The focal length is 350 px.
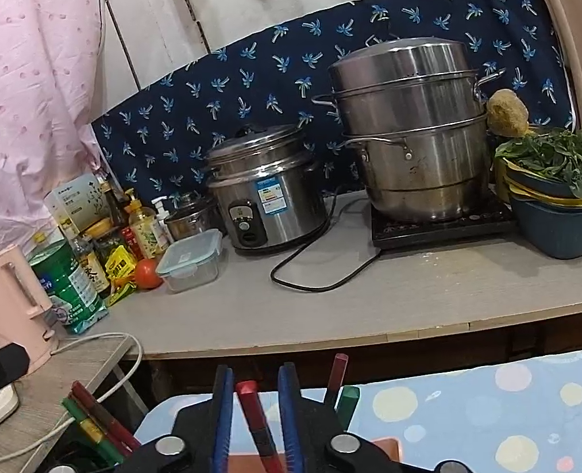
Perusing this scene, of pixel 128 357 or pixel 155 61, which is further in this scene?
pixel 155 61

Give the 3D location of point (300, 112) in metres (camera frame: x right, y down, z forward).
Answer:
(0.030, -0.340, 0.939)

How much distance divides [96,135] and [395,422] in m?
1.221

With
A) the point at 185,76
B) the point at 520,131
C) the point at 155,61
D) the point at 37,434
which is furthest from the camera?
the point at 155,61

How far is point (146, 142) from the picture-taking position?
1072 mm

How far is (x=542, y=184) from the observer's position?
441mm

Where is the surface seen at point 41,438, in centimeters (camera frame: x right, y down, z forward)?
(-36.0, 28.3, 35.7)

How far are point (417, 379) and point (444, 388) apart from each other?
0.039m

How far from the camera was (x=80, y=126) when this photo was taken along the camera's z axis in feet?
3.301

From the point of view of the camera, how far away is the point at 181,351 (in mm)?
547

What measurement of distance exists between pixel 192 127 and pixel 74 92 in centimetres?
43.4

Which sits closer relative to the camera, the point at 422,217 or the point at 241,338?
the point at 241,338

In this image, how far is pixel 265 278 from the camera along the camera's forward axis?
0.711 meters

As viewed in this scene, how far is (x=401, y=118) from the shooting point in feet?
1.796

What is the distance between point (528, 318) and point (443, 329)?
0.129 m

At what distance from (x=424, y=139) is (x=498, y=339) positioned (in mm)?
361

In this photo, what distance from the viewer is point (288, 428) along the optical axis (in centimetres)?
8.5

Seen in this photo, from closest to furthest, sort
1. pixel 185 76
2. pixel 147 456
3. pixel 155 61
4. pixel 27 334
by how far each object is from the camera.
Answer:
pixel 147 456 → pixel 27 334 → pixel 185 76 → pixel 155 61

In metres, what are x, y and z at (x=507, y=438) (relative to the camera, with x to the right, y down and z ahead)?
(0.233, 0.194, 0.274)

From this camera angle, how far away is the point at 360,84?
0.565 metres

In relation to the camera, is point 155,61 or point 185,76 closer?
point 185,76

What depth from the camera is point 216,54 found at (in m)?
0.901

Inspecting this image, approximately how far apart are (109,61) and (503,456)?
1455 millimetres
